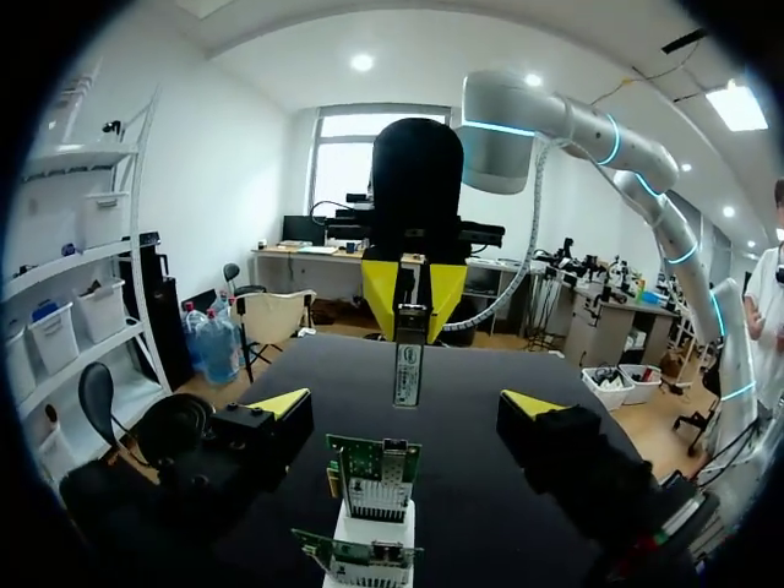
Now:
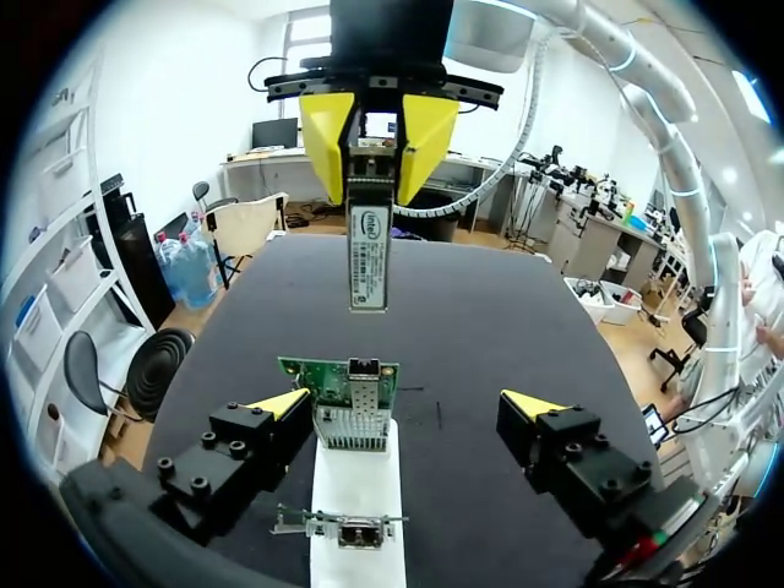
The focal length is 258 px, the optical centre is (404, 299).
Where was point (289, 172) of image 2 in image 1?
[316, 269]
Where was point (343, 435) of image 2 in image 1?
[368, 505]
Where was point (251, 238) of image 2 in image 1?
[277, 329]
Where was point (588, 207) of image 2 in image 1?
[601, 295]
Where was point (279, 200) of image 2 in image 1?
[307, 297]
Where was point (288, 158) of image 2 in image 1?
[316, 256]
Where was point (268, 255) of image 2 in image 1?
[299, 349]
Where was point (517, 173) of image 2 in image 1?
[533, 271]
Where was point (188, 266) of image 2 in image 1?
[212, 341]
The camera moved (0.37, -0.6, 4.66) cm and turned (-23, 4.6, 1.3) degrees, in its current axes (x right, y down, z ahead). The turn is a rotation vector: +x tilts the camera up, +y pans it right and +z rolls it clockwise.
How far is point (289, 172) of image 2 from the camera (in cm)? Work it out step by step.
Match in image 1: (316, 269)
Lens distortion: too large to triangulate
Depth by eye ≈ 244.8 cm
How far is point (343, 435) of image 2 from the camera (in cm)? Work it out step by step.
Match in image 1: (368, 505)
Lens distortion: too large to triangulate
Depth by eye ≈ 17.8 cm
